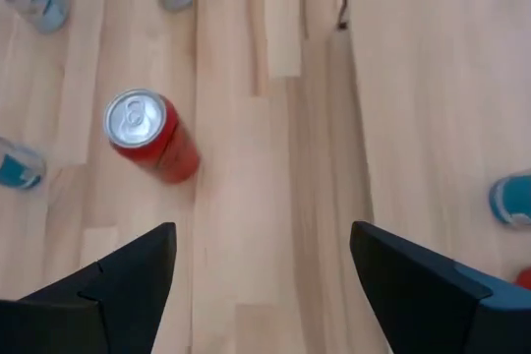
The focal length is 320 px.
Input: Which half of the picture (right or left) would you mask so that the red can at x=147, y=133 stays visible?
1. left
2. right
Output: 2
Input: From which side of the photo should a sideways-moving cover start so that the blue can at x=522, y=192 stays visible longer than the red can at x=147, y=133, right or left?
1. right
2. left
Output: 2
Input: From which side should air be blown at the blue can at x=522, y=192 to move it toward the photo's middle, right or left?
1. left
2. right
Output: 2
